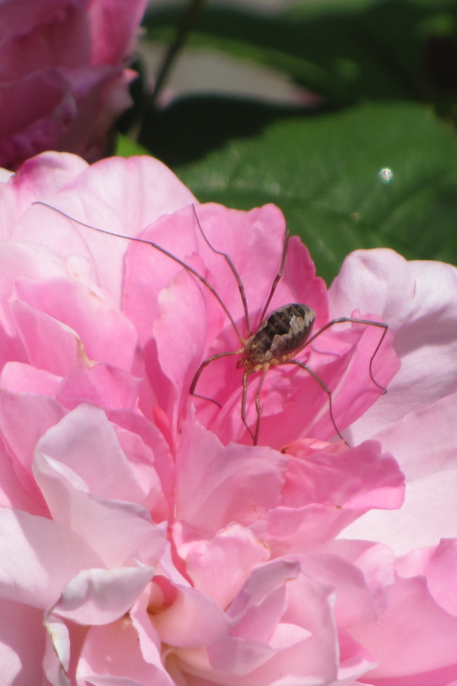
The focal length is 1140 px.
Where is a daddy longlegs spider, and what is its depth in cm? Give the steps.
Position in the image: (266, 335)
Edges: (38, 201), (384, 390)
Size in pixels = sqrt((384 - 38)**2 + (390 - 201)**2) = 394 px
Actual size ~ 3.6 cm
Distance = focal length * actual size / size in pixels = 1140 * 3.6 / 394 = 10.4 cm
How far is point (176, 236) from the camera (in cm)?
9.6
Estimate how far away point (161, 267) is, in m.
0.09
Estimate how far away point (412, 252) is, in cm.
13.4
